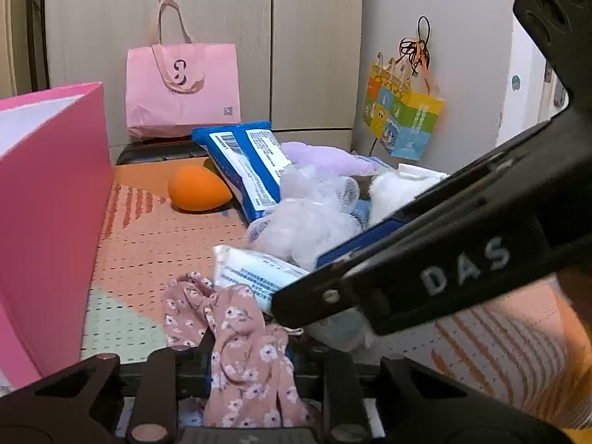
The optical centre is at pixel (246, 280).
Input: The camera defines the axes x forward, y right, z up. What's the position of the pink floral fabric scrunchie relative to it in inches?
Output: (4.0, 0.1, -1.7)
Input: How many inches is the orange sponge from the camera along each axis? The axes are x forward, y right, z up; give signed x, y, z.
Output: (10.8, -1.6, 2.2)
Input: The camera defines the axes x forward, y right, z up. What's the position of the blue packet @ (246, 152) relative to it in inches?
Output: (11.3, 0.0, 3.5)
